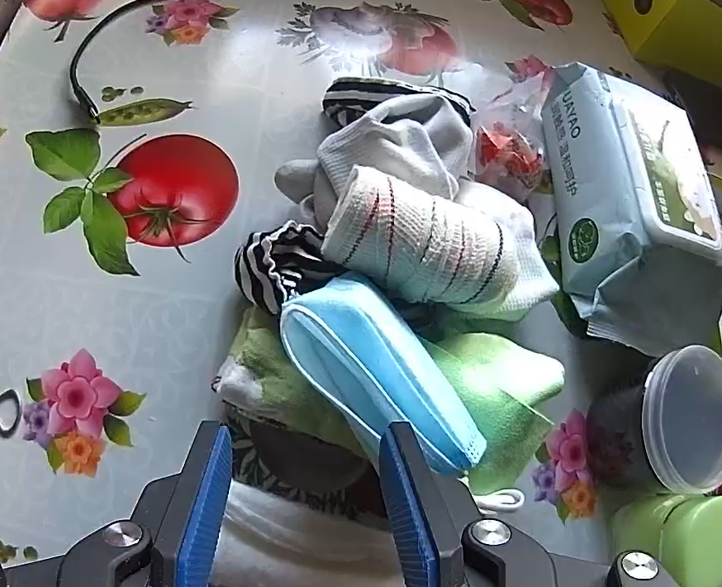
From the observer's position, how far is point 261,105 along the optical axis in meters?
0.272

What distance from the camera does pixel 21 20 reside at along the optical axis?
22.8 centimetres

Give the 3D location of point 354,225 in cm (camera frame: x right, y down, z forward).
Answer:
(-0.2, -2.4, 18.1)

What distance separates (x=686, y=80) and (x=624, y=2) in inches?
3.63

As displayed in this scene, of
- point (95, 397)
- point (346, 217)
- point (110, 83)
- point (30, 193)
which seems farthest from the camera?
point (110, 83)

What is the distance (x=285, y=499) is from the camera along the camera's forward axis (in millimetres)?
188

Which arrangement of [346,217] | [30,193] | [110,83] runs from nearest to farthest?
[346,217] < [30,193] < [110,83]

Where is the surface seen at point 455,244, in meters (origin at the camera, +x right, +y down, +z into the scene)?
(0.036, -0.018, 0.189)

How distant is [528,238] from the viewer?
233 mm

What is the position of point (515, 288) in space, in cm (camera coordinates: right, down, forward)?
(7.1, -0.3, 22.4)

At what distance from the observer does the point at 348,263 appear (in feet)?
0.625

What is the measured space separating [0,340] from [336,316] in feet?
0.551

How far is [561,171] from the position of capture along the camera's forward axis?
275mm

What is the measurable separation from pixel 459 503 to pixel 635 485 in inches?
7.34

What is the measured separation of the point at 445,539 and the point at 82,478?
18.1 cm

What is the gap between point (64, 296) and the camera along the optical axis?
21.4 cm

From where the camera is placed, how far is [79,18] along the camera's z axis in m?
0.260

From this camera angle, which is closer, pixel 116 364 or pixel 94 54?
pixel 116 364

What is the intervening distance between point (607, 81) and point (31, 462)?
0.369 meters

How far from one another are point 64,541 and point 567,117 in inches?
13.62

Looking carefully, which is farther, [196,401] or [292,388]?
[196,401]

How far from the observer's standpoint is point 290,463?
21.2 centimetres

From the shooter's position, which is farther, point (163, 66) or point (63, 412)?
point (163, 66)
